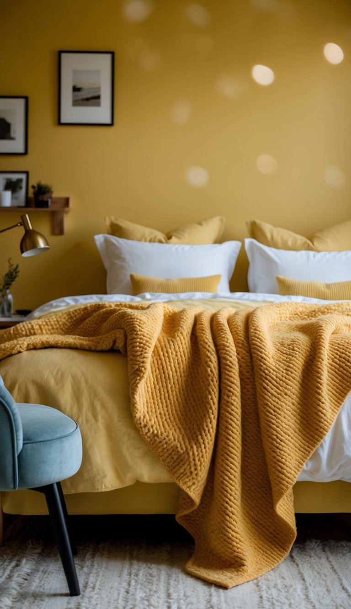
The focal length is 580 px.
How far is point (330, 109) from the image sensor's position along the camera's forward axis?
150 inches

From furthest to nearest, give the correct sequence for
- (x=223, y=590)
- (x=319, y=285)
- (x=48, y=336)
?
(x=319, y=285), (x=48, y=336), (x=223, y=590)

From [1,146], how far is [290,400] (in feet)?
9.63

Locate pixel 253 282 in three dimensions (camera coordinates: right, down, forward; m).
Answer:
(0.46, -0.13, 3.47)

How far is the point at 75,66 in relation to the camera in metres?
3.75

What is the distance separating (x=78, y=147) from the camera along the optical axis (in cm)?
379

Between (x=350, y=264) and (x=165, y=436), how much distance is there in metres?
2.11

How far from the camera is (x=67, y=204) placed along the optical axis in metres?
3.76

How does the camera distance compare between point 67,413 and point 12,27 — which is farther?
point 12,27

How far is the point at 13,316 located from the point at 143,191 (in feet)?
3.81

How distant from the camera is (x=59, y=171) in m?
3.79

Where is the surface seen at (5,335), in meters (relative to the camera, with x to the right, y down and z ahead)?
(-0.57, 0.10, 1.97)

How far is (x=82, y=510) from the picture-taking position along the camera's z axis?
164 cm

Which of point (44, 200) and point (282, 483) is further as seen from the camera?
point (44, 200)

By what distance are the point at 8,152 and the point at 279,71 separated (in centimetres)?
183

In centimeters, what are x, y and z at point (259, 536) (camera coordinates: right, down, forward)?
(22, 62, 155)

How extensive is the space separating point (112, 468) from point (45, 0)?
10.8 feet

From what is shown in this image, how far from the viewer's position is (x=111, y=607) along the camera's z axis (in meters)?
1.37

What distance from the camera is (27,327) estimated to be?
1963mm

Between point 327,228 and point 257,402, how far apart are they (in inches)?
93.1

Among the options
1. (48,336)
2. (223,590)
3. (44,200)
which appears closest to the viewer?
(223,590)

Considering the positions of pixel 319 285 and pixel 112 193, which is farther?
pixel 112 193

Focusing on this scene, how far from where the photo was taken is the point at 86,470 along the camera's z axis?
61.6 inches
